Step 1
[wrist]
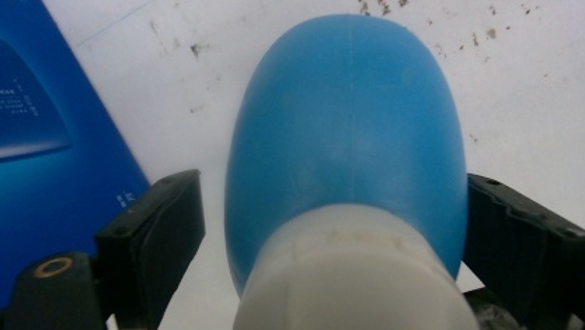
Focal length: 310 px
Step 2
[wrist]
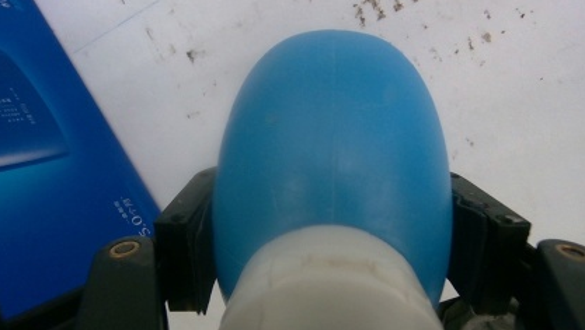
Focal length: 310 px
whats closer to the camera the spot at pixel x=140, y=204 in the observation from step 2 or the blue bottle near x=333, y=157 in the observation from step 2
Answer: the blue bottle near x=333, y=157 in the observation from step 2
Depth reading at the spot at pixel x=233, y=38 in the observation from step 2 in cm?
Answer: 20.7 centimetres
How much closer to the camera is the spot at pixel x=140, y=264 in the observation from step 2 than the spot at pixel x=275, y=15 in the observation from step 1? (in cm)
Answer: 13.9 centimetres
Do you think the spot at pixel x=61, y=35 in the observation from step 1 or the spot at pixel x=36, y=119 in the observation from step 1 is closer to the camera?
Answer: the spot at pixel x=36, y=119 in the observation from step 1
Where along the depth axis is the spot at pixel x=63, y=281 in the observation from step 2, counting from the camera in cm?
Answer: 15.9 centimetres
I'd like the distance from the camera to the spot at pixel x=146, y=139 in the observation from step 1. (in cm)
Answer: 23.3 centimetres
